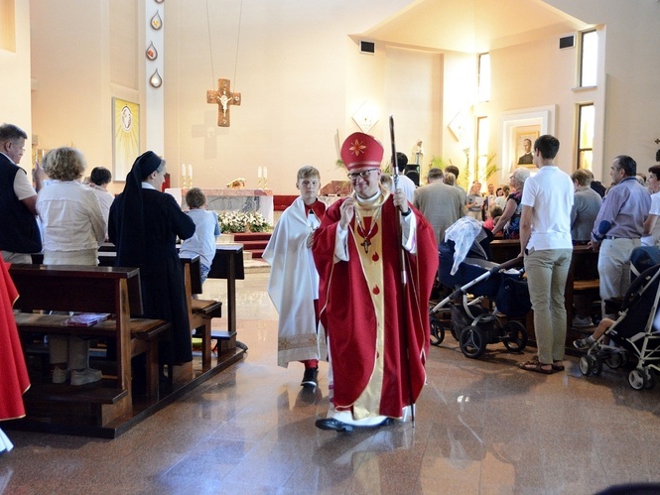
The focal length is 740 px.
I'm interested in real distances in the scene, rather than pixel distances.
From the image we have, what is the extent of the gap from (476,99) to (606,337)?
44.6ft

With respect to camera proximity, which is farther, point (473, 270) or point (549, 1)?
point (549, 1)

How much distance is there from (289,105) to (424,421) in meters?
13.5

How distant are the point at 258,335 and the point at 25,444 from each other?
132 inches

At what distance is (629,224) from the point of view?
6229 mm

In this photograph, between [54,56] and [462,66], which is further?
[462,66]

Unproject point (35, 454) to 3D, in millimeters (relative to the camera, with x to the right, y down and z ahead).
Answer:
(-1579, 1111, 3925)

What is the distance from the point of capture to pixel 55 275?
4.37 m

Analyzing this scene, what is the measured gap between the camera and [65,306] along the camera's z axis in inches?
178

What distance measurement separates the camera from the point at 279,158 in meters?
17.4

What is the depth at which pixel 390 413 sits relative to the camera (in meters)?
4.26

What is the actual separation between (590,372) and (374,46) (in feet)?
43.5

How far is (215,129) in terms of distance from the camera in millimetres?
17413

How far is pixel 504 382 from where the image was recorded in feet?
18.3

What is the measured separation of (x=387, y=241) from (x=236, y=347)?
8.47ft

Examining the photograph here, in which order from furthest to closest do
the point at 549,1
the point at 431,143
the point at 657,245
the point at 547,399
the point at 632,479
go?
the point at 431,143 > the point at 549,1 > the point at 657,245 > the point at 547,399 > the point at 632,479

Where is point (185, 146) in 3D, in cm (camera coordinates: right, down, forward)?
(-344, -241, 1749)

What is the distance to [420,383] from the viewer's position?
4333mm

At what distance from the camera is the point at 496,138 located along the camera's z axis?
18126 millimetres

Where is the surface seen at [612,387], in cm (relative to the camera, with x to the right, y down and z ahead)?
(205, 102, 541)

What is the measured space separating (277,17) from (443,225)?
11.0 metres

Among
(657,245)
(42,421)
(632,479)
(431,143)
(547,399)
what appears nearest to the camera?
(632,479)

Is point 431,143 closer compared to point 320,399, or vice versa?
point 320,399
